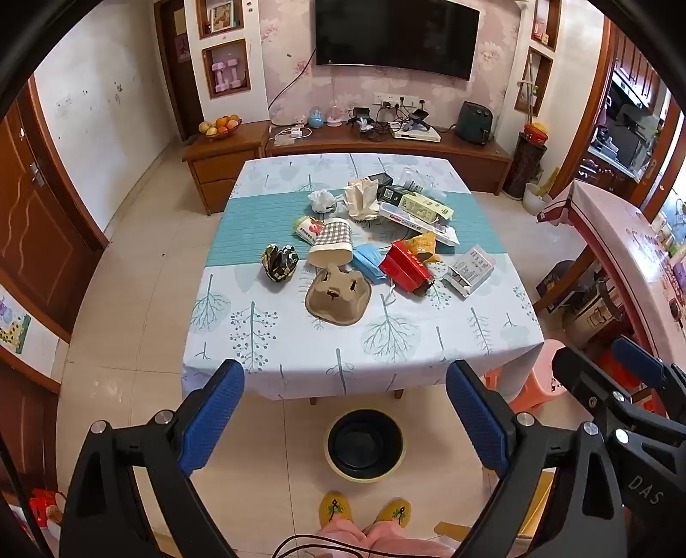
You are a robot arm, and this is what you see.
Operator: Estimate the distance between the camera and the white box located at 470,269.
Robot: 0.47m
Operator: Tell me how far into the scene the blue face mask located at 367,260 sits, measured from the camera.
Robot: 0.47m
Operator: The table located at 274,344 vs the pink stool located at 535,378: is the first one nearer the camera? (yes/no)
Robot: yes
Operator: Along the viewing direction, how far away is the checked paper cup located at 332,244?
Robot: 0.46m
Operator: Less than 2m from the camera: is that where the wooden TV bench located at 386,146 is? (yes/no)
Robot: yes
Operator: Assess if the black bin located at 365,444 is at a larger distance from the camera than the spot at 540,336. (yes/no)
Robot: yes
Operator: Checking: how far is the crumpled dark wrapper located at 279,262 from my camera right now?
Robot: 0.44m
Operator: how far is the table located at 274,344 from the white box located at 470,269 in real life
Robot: 0.38m
